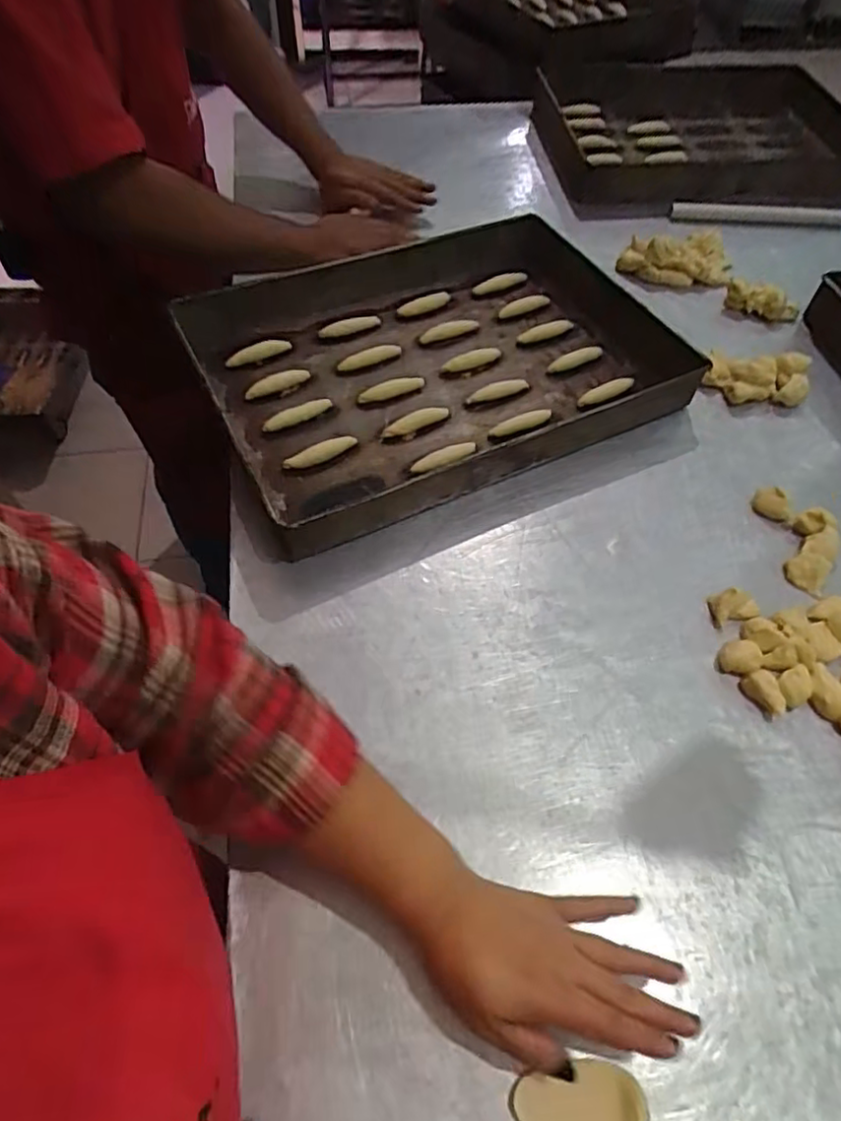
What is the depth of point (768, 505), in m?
0.64
